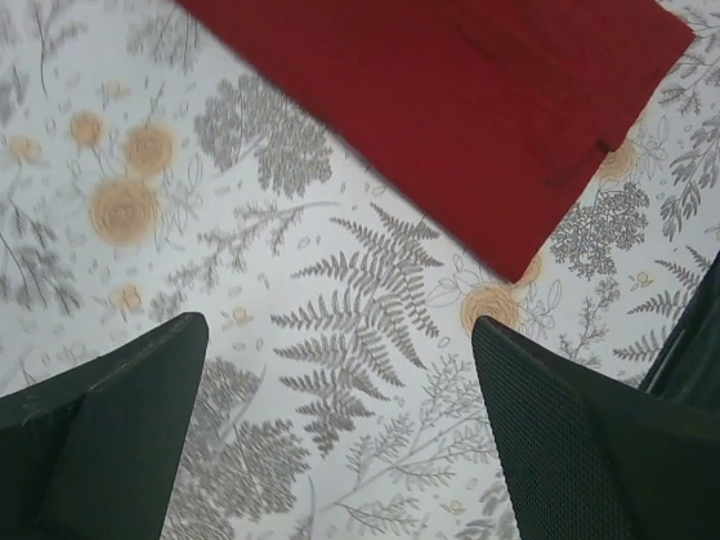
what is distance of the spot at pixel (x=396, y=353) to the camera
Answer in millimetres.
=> Approximately 319 mm.
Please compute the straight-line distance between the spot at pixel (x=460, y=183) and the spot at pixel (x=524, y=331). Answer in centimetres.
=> Approximately 10.6 cm.
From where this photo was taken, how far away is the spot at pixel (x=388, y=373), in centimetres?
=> Approximately 31.7 cm.
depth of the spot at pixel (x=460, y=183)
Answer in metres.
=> Approximately 0.333 m.
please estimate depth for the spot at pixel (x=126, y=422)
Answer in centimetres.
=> Approximately 9.6 cm.
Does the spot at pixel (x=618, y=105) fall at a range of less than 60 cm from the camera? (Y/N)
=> Y.
